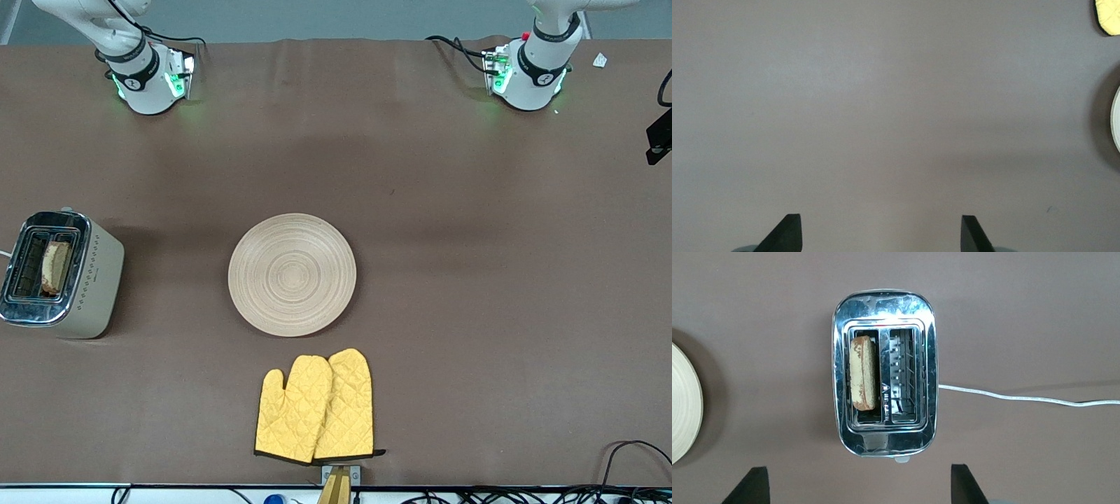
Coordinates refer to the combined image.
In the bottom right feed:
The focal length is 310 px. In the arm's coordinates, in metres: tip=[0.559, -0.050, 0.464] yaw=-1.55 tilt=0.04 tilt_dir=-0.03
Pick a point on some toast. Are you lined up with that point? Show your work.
Toast: at (863, 375)
Going straight down, the gripper lands at: (871, 383)
Gap right in the picture ≈ -0.010 m
Gap up in the picture ≈ 0.012 m
Picture right, in the arm's axes = (cos(yaw), sin(yaw)) = (cos(-1.55), sin(-1.55)) = (0.021, -1.000)
Picture up, in the arm's axes = (-sin(yaw), cos(yaw)) = (1.000, 0.021)
Move = gap right · picture right + gap up · picture up = -0.010 · (0.021, -1.000) + 0.012 · (1.000, 0.021) = (0.012, 0.010) m
Target = tip + move = (0.559, -0.050) + (0.012, 0.010) = (0.571, -0.040) m
Length of the move = √(0.012² + 0.010²) = 0.016 m
Lined up (within 0.02 m)? 0.016 < 0.02, so yes
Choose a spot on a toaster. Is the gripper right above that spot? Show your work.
Toaster: at (884, 313)
Going straight down, the gripper lands at: (871, 383)
Gap right in the picture ≈ 0.020 m
Gap up in the picture ≈ 0.102 m
Picture right, in the arm's axes = (cos(yaw), sin(yaw)) = (cos(-1.55), sin(-1.55)) = (0.021, -1.000)
Picture up, in the arm's axes = (-sin(yaw), cos(yaw)) = (1.000, 0.021)
Move = gap right · picture right + gap up · picture up = 0.020 · (0.021, -1.000) + 0.102 · (1.000, 0.021) = (0.102, -0.018) m
Target = tip + move = (0.559, -0.050) + (0.102, -0.018) = (0.661, -0.068) m
Length of the move = √(0.102² + (-0.018)²) = 0.104 m
Lined up (within 0.02 m)? 0.104 ≥ 0.02, so no
